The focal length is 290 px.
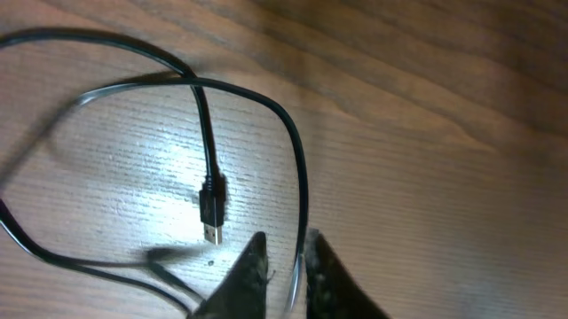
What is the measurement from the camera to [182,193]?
0.584ft

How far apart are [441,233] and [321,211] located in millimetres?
95

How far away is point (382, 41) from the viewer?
15.9cm

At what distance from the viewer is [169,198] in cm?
17.8

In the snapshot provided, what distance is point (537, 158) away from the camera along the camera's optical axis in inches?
7.75

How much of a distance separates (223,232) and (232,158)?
5.3cm

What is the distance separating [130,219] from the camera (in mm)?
180

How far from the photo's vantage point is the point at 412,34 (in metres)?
0.16

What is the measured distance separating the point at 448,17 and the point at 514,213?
0.508 ft

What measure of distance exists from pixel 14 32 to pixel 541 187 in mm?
336

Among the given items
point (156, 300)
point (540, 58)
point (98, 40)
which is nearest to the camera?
point (98, 40)

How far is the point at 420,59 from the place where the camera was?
0.17m

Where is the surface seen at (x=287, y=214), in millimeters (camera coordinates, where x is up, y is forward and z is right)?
(-38, 191, 4)

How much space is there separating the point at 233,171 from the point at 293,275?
9.2 centimetres

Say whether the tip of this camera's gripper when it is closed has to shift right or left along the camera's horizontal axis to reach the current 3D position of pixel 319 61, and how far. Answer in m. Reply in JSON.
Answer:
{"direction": "right", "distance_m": 0.021}

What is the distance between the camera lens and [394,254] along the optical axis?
0.21 m

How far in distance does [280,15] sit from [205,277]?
17.5 cm

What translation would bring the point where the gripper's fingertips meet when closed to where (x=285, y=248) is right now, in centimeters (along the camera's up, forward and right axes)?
(-2.8, 10.6, 0.3)

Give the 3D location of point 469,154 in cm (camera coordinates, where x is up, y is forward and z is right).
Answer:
(0.2, 19.1, 12.6)

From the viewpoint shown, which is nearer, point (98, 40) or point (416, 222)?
point (98, 40)

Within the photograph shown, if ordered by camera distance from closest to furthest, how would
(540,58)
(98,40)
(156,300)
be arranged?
(98,40)
(540,58)
(156,300)

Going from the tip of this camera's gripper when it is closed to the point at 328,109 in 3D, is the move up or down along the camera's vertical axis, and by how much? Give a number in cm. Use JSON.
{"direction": "up", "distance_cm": 6.4}

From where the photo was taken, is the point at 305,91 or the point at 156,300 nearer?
the point at 305,91

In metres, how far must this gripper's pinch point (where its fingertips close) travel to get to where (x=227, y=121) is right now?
0.10

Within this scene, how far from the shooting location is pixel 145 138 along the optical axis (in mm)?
163

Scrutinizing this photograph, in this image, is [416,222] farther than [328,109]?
Yes

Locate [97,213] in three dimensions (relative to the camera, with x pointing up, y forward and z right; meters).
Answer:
(-0.035, 0.177, -0.114)
